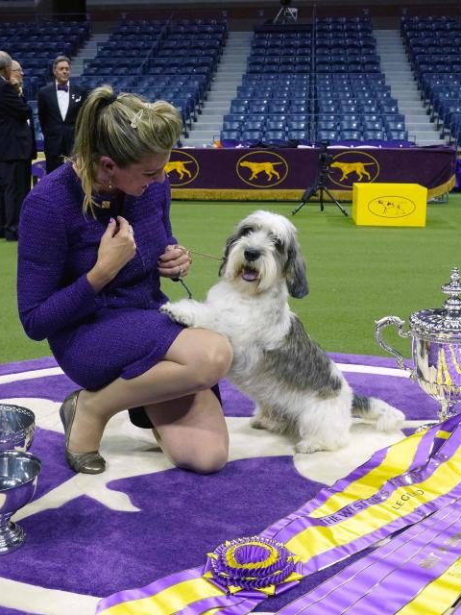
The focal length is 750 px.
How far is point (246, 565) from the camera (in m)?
1.90
